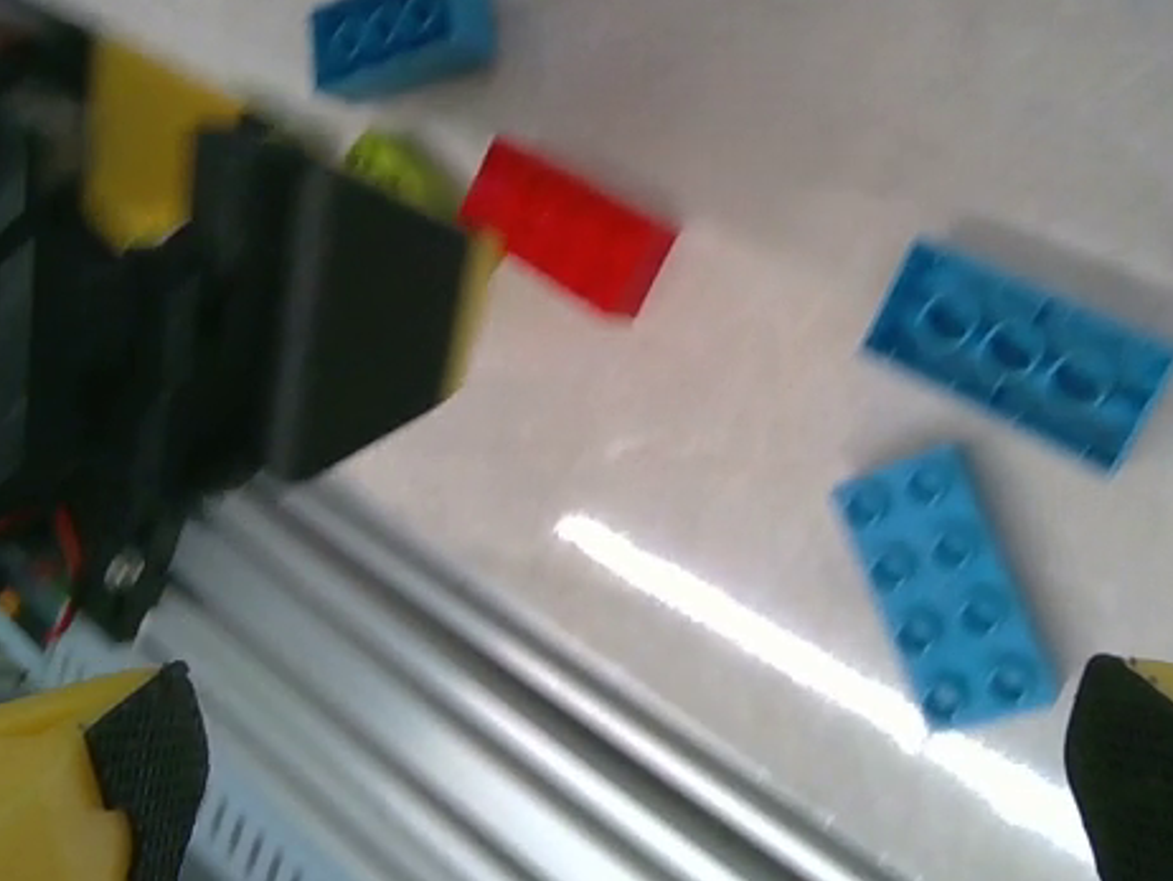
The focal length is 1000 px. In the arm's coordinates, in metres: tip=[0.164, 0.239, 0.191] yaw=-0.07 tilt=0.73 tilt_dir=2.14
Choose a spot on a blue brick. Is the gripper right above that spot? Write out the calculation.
Blue brick: pixel (1049, 364)
Where the gripper would land: (953, 552)
Error right in the picture ≈ 0.023 m
Error up in the picture ≈ 0.044 m
Picture right, in the arm's axes = (cos(yaw), sin(yaw)) = (cos(-0.07), sin(-0.07)) = (0.998, -0.070)
Picture up, in the arm's axes = (-sin(yaw), cos(yaw)) = (0.070, 0.998)
Move = error right × picture right + error up × picture up = 0.023 × (0.998, -0.070) + 0.044 × (0.070, 0.998) = (0.026, 0.042) m
New position = tip + move = (0.164, 0.239) + (0.026, 0.042) = (0.190, 0.281) m
Distance to move = √(0.026² + 0.042²) = 0.049 m
Lined up (within 0.02 m)? 0.049 ≥ 0.02, so no
